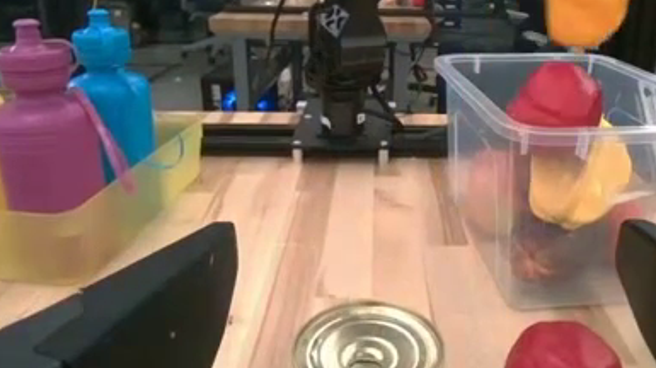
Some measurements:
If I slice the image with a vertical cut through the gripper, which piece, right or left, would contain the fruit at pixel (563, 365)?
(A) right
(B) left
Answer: (A) right
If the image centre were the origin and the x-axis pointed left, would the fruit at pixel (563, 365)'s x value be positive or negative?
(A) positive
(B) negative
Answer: (B) negative
